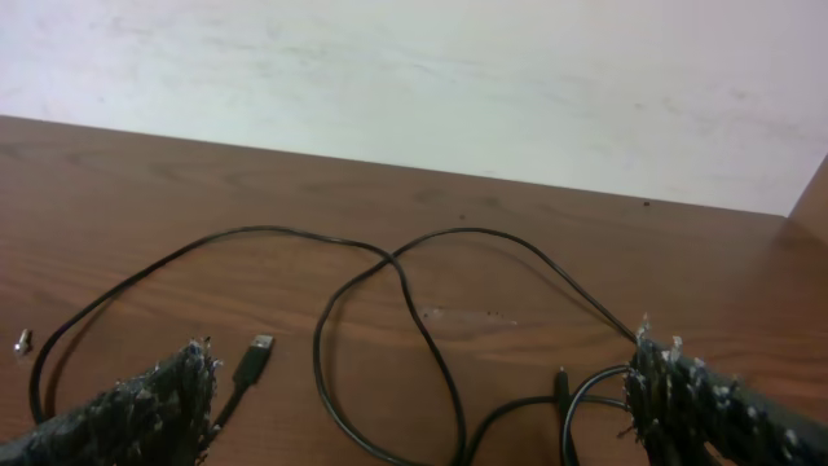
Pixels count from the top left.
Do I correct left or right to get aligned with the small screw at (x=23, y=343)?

left

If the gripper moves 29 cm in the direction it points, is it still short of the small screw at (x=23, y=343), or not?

no

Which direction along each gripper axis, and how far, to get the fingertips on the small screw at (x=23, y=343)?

left: 26.3 cm; down: 11.5 cm; forward: 15.1 cm

